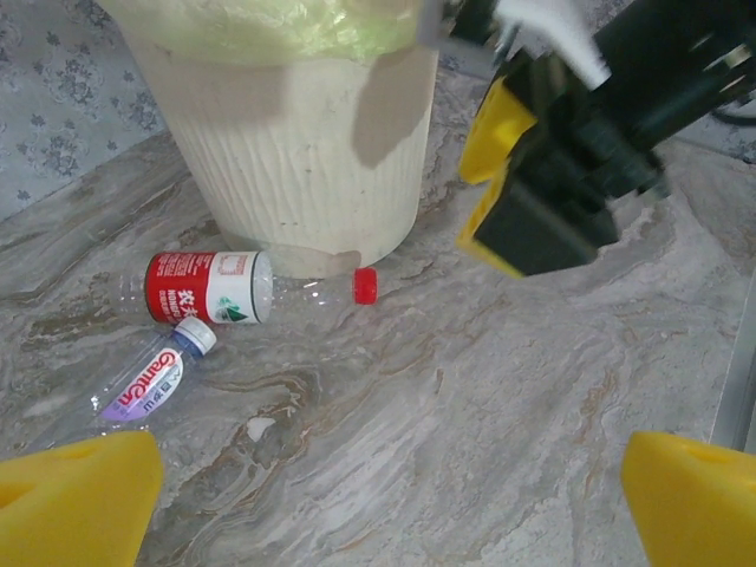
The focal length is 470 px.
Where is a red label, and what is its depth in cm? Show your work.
Pixel: (201, 286)
Endpoints: (144, 288), (272, 288)
Apparent size = 272 - 144 = 128 px
Actual size ≈ 10.2 cm
Depth = focal length · actual size / apparent size = 470 · 10.2 / 128 = 37.5 cm
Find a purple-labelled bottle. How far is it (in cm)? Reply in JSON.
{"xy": [148, 378], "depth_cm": 33.2}
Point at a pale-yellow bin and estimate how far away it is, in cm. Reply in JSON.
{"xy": [295, 154], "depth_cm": 33.3}
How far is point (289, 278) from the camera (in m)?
0.458
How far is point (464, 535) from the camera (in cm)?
31.1
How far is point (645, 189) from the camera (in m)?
0.194
